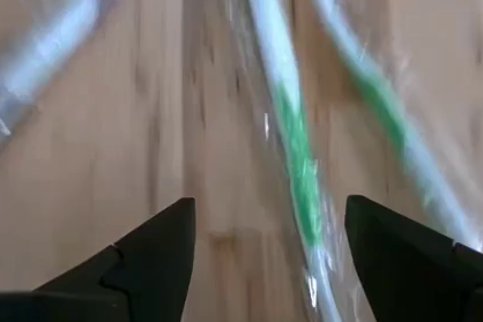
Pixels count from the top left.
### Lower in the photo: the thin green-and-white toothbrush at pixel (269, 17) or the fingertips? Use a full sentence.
In the photo, the fingertips appear lower than the thin green-and-white toothbrush at pixel (269, 17).

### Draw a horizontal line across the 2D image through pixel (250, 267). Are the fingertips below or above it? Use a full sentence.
The fingertips appear above pixel (250, 267) in the 2D image.

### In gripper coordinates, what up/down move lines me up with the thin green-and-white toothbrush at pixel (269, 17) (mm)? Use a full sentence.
The up/down move of the end effector in its own frame that lines it up with the thin green-and-white toothbrush at pixel (269, 17) is 51 millimeters up.

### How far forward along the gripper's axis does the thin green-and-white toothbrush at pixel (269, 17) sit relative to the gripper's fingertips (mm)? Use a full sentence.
The approach depth from the fingertips to the thin green-and-white toothbrush at pixel (269, 17) is about 60 millimeters.

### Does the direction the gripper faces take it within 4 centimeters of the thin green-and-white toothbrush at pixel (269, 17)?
No.

